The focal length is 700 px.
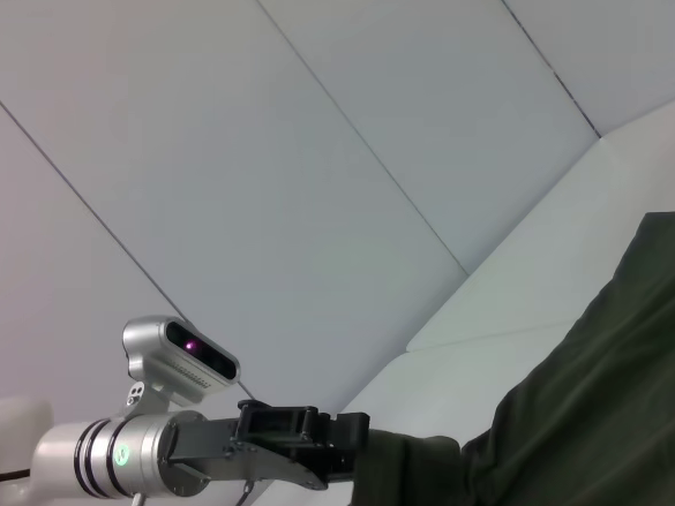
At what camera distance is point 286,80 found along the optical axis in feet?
3.559

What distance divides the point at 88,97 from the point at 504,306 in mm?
627

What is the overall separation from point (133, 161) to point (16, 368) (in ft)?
1.014

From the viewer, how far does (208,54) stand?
3.443 ft

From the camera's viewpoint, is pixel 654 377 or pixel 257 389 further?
pixel 257 389

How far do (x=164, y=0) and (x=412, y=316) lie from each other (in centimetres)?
59.7

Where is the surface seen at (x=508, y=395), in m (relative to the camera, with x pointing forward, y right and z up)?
(0.609, 0.149, -0.125)

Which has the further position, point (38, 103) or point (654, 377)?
point (38, 103)

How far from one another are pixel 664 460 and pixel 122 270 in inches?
28.78

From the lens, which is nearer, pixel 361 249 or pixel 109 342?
pixel 109 342

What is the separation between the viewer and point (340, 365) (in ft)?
3.356

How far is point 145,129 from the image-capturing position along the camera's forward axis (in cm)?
99.8

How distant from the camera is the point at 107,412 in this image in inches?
35.48

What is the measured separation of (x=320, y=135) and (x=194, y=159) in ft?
0.653

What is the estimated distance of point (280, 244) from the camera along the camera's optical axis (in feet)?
3.384

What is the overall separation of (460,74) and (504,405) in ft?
2.433

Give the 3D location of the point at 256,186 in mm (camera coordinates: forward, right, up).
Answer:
(1037, -119, 99)

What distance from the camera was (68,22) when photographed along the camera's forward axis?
3.246 feet

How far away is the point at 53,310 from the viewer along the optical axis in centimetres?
91.2

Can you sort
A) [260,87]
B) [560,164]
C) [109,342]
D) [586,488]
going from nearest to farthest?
[586,488] → [109,342] → [260,87] → [560,164]

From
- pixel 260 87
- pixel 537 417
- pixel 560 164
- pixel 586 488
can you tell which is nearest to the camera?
pixel 586 488

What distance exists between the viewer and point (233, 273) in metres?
0.999

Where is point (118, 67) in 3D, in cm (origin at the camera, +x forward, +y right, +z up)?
(100.1, -30.7, 26.1)
